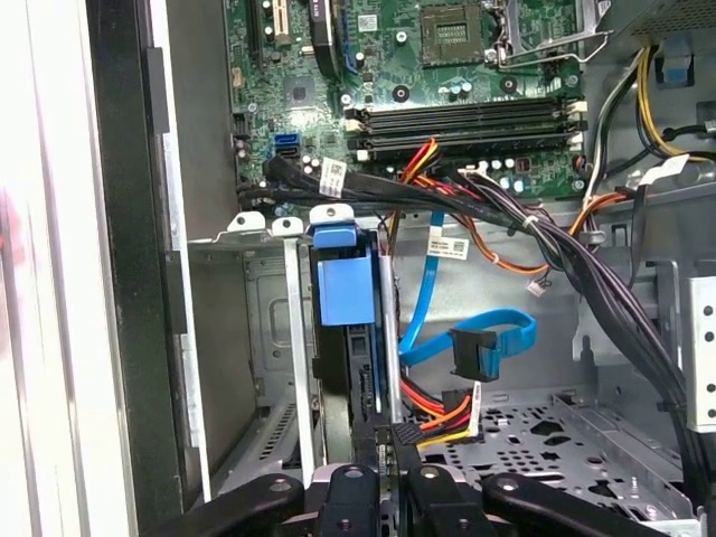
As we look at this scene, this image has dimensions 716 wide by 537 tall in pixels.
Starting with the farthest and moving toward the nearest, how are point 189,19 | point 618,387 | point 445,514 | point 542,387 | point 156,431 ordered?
point 542,387
point 618,387
point 189,19
point 156,431
point 445,514

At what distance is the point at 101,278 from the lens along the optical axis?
0.34m

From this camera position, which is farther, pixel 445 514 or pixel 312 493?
pixel 312 493

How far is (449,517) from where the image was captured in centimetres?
9.0

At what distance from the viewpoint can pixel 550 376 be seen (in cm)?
33.0

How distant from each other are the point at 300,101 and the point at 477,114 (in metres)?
0.12

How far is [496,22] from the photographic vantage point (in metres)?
0.30

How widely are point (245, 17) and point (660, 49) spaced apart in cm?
28.5

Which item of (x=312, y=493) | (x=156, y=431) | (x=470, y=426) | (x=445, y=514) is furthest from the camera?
(x=470, y=426)

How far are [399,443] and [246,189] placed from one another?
0.665 ft

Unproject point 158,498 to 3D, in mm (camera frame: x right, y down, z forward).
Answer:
(-74, 85, 165)

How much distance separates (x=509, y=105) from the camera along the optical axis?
301 mm

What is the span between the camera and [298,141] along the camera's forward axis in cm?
30.7

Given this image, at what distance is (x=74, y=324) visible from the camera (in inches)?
13.58

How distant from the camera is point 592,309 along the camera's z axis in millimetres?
215

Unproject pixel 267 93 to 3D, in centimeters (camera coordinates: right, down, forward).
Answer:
(-6.2, -12.7, 31.2)

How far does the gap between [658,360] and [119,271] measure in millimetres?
230

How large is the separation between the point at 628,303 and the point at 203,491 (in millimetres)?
214

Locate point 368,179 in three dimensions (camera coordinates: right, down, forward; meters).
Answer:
(0.007, -0.051, 0.241)

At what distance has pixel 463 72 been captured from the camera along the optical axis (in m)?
0.31

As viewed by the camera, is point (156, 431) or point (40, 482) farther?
point (40, 482)

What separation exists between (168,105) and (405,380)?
17.2 centimetres
